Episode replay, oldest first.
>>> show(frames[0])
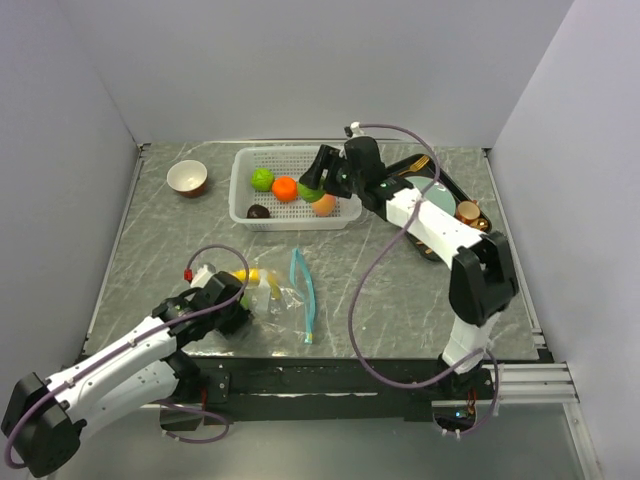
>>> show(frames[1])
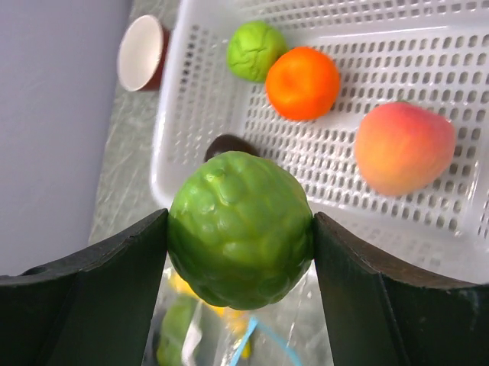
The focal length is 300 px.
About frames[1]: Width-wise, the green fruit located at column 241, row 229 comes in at 2.6 inches.
